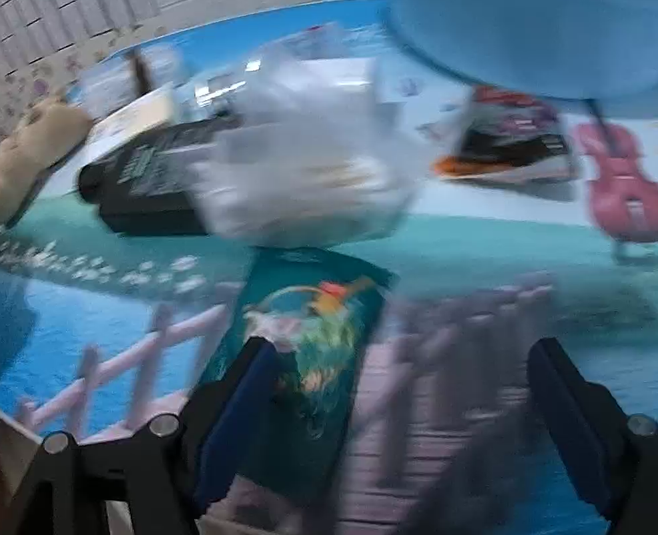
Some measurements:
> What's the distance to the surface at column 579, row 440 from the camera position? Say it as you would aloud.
Seven centimetres.
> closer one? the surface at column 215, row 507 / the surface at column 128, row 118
The surface at column 215, row 507.
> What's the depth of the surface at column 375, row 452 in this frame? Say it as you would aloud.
Eleven centimetres.
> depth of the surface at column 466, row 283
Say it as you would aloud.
Fourteen centimetres.
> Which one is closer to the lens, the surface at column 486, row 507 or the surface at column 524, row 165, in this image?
The surface at column 486, row 507.
